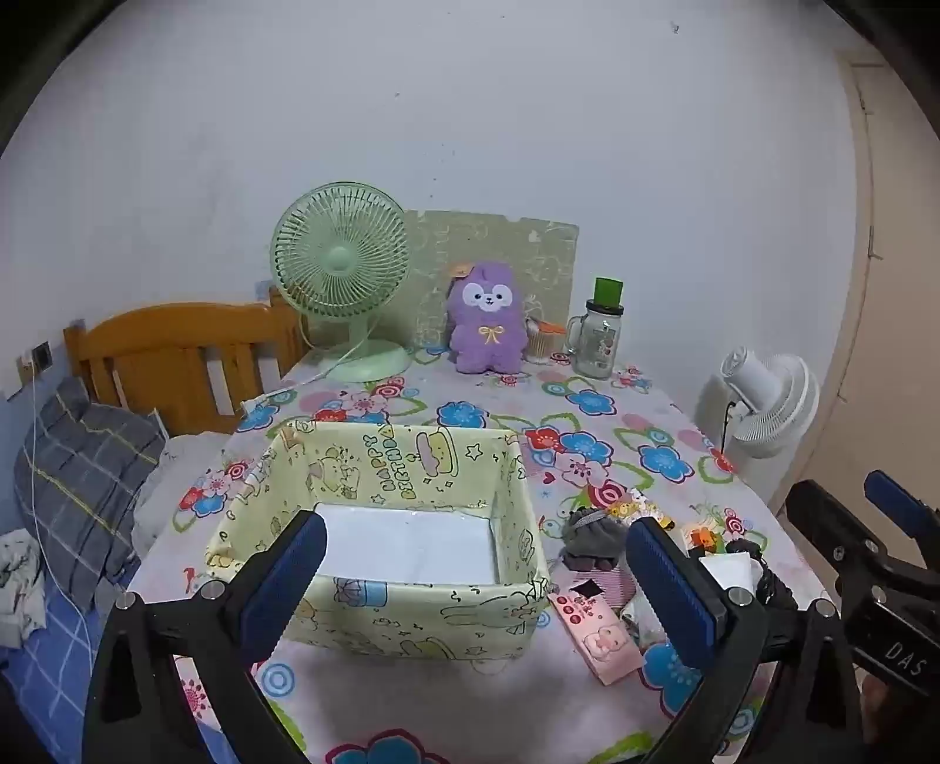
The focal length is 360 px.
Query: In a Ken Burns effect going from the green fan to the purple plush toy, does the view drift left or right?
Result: Right.
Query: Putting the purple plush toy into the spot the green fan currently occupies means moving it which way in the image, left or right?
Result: Left.
